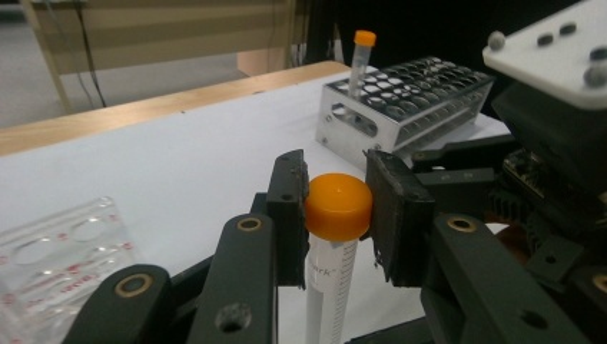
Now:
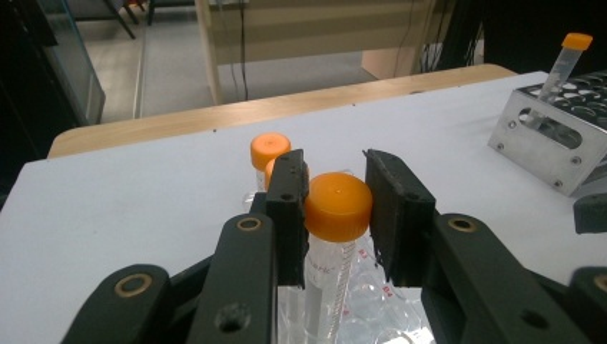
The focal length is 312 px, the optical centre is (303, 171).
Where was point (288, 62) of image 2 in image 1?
[158, 67]
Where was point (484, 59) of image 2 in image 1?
[343, 56]
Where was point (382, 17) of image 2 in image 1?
[246, 19]
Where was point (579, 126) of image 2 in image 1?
[373, 116]
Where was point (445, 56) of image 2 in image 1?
[310, 55]
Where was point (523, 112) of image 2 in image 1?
[338, 106]
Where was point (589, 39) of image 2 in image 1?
[373, 36]
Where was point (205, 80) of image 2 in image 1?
[52, 93]
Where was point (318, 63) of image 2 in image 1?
[192, 67]
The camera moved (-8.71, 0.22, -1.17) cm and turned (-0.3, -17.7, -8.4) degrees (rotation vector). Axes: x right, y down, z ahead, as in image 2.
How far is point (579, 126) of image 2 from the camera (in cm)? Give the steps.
Match in image 1: (373, 116)
Lens distortion: small
Corrected for the turn = (373, 116) rotated by (0.3, 17.7, 8.4) degrees = (494, 127)
Disparity in x = 494 − 579 = -85 px
Pixels from centre = 494 − 303 = 191 px
Depth = (focal length × move right − pixels from centre × move ahead) ÷ disparity = (312 × (-8.71) − 191 × (-1.17)) ÷ (-85) = (-2717.52 − (-223.47)) ÷ (-85) = -2494.05 ÷ (-85) = 29.3 cm
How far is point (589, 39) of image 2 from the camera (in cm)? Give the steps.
Match in image 1: (373, 36)
Lens distortion: small
Corrected for the turn = (373, 36) rotated by (0.3, 17.7, 8.4) degrees = (509, 36)
Disparity in x = 509 − 589 = -80 px
Pixels from centre = 509 − 303 = 206 px
Depth = (focal length × move right − pixels from centre × move ahead) ÷ disparity = (312 × (-8.71) − 206 × (-1.17)) ÷ (-80) = (-2717.52 − (-241.02)) ÷ (-80) = -2476.5 ÷ (-80) = 31.0 cm
